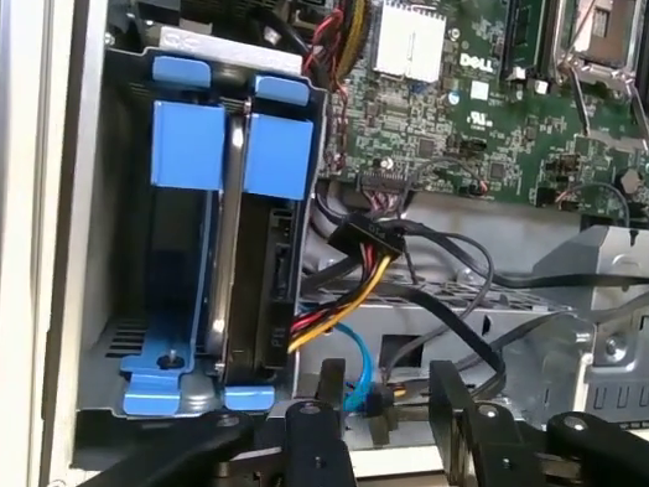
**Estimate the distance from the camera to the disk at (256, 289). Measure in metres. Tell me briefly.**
Estimated at 0.172 meters.

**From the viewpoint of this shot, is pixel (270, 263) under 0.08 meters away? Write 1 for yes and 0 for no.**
0

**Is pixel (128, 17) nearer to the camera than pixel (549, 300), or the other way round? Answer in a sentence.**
That's pixel (128, 17).

